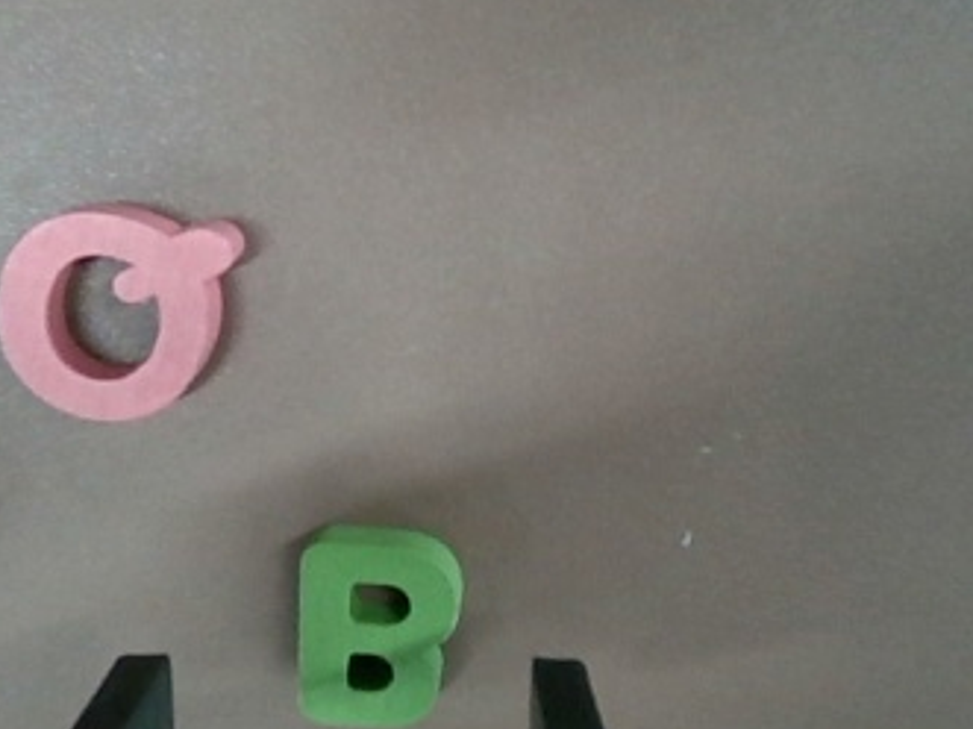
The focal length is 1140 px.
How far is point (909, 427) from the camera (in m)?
0.174
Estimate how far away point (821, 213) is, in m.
0.167
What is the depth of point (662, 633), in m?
0.183
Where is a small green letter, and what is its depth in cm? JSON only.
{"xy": [380, 592], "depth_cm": 18.2}
